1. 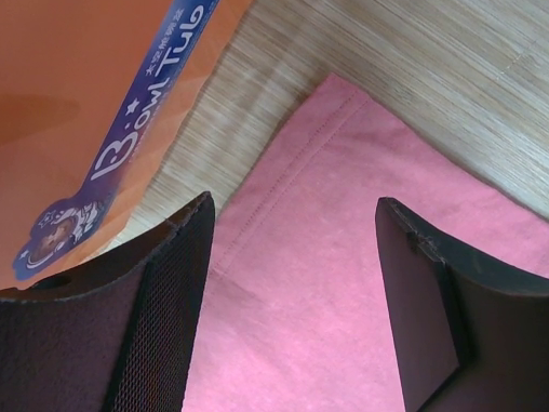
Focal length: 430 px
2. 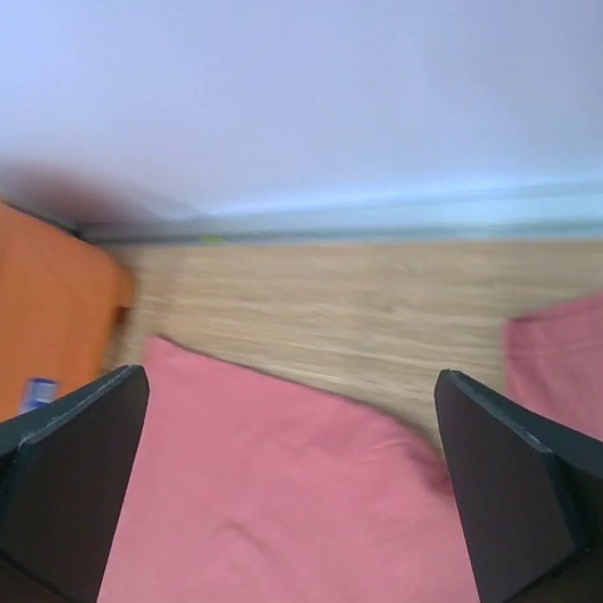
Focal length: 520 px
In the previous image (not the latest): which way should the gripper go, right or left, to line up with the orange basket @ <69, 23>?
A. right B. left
B
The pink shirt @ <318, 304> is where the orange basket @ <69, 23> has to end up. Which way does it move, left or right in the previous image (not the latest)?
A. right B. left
A
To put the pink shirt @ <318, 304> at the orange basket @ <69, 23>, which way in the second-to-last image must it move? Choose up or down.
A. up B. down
A
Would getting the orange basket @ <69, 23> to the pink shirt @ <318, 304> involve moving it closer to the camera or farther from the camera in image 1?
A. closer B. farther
B
